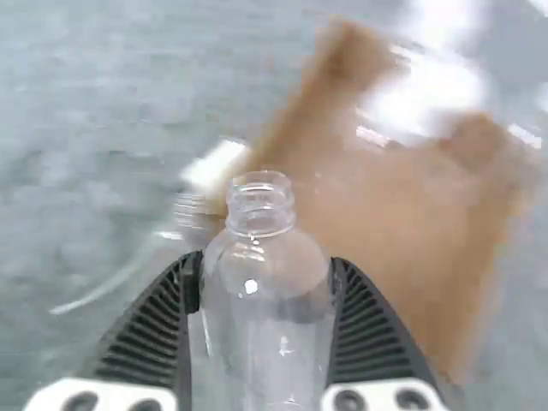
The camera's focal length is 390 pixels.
So how far away from us is the spot at (533, 354) in this picture? Answer in cm. Roughly is fine.
Answer: 26
I'd like the distance from the camera to the spot at (212, 172). Answer in cm. Roughly is fine.
Answer: 26
Which one's nearer, the spot at (86, 151) or the spot at (259, 48)?
Answer: spot at (86, 151)
I need to know if the spot at (301, 58) is closer than 20 centimeters to the camera.
Answer: no
The spot at (515, 281) or the spot at (528, 83), which one's closer?
Answer: spot at (515, 281)
